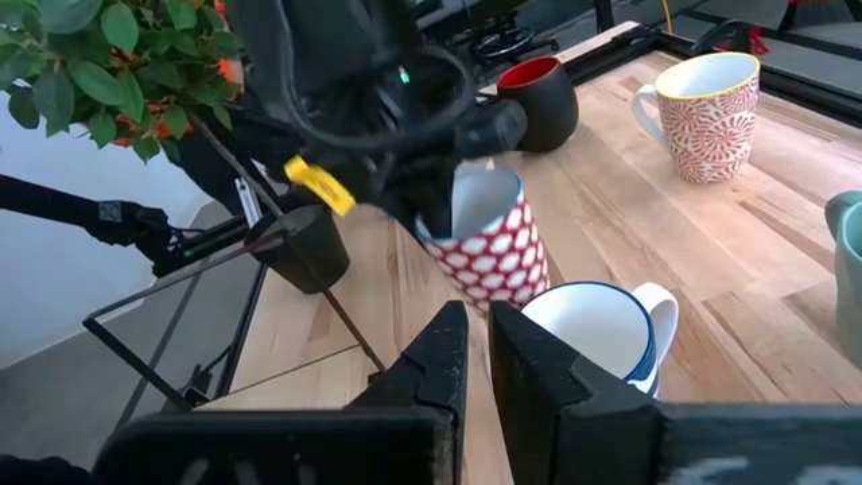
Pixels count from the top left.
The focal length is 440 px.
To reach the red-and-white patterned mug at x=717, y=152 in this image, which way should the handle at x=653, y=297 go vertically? up
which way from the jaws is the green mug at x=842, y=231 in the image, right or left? right
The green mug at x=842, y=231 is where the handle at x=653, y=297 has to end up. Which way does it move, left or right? right
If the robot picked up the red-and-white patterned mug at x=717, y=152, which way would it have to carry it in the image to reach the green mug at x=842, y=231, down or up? down
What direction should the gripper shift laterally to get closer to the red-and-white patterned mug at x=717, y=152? right
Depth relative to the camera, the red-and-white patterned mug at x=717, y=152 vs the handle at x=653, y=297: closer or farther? farther
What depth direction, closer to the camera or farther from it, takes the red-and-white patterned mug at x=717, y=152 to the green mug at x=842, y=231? closer
